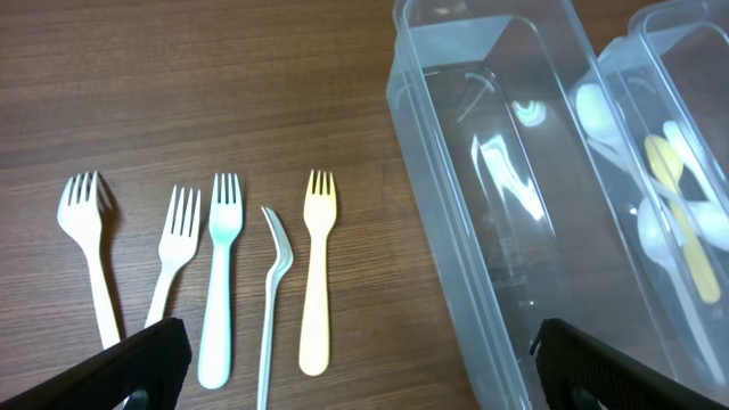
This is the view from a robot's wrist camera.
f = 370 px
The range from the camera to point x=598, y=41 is 38.8 cm.
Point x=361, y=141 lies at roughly 32.6 cm from the camera.
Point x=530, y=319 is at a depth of 30.6 cm.
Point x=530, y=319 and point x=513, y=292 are 2.6 cm apart.
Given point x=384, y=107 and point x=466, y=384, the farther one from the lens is point x=384, y=107.
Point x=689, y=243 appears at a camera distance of 34.0 cm.
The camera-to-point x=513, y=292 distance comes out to 30.9 cm.
